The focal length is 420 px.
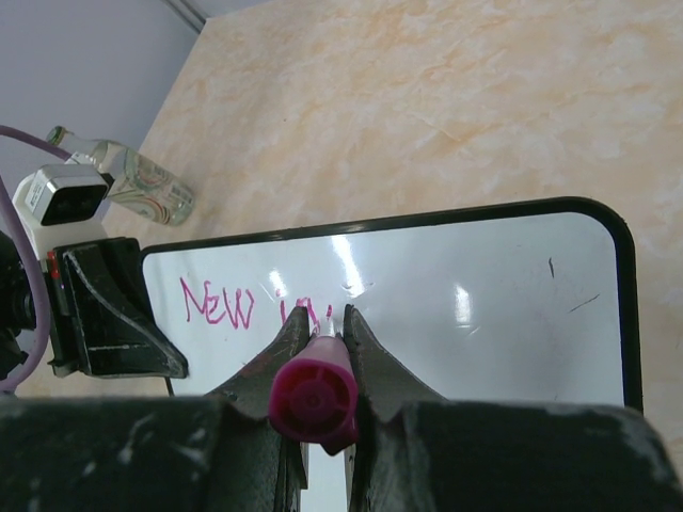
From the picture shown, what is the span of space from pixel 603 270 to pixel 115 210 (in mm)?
701

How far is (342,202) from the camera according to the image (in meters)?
0.411

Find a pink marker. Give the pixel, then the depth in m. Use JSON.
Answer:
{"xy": [314, 397], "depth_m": 0.073}

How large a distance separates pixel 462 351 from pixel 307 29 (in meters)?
0.526

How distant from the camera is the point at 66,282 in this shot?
0.300m

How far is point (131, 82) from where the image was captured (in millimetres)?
727

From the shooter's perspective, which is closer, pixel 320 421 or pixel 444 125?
pixel 320 421

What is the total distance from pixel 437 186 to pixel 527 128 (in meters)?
0.083

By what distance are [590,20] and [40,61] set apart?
72.2 cm

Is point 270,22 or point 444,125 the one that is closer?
point 444,125

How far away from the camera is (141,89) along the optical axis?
741 millimetres

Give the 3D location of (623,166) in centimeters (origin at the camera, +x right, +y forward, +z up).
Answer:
(19.3, 28.3, 6.3)

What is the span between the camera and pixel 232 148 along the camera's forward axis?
55.3cm

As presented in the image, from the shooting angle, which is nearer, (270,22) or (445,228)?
(445,228)

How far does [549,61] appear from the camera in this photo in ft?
1.130

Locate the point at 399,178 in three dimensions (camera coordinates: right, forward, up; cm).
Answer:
(5.3, 38.3, 7.4)

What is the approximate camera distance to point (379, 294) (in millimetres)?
200

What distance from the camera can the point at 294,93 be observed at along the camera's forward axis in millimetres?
524

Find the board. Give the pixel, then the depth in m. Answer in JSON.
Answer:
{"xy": [479, 309], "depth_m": 0.175}
